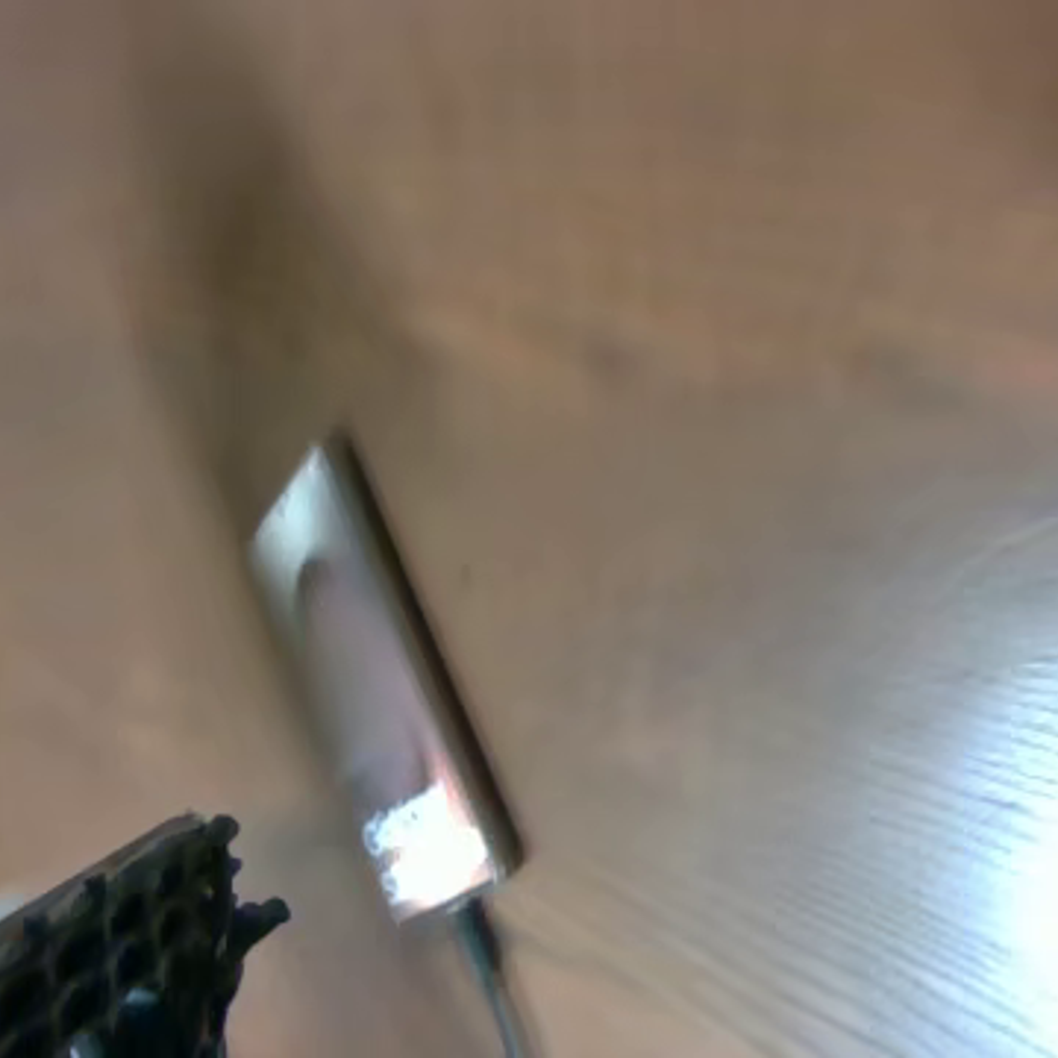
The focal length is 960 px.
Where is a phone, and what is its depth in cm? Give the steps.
Location: (442, 847)
Endpoints: (291, 478), (465, 899)
Apparent span = √((465 − 291)² + (899 − 478)²) = 456 px
Physical span ≈ 16.2 cm
Depth = focal length × physical span / apparent span = 960 × 16.2 / 456 = 34.1 cm
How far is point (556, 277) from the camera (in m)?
0.268
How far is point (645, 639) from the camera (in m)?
0.264
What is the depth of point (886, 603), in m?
0.216
